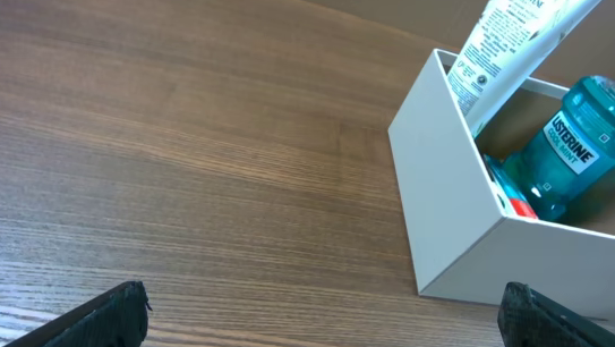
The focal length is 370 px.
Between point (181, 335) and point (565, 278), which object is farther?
point (565, 278)

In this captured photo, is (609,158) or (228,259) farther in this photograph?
(609,158)

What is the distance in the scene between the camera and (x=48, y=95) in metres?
0.304

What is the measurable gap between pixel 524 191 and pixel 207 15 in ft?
1.349

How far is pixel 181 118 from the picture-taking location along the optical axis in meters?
0.326

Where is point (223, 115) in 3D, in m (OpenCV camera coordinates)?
(-0.077, -0.054, 0.343)

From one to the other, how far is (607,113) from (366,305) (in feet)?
0.797

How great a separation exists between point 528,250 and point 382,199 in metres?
0.128

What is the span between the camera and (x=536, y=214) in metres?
0.335

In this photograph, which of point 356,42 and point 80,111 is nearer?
point 80,111

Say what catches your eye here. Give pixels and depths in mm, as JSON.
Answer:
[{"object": "container", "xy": [444, 192], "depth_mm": 254}]

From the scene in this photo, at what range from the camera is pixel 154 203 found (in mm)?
263

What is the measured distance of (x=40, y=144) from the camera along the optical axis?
0.890ft

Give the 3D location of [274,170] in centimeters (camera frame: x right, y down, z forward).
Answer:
(-2.7, -0.2, 31.3)

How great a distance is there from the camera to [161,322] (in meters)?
0.213

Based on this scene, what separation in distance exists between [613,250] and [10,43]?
1.617ft

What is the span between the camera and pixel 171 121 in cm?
32.0

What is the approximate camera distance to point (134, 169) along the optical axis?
0.912 feet
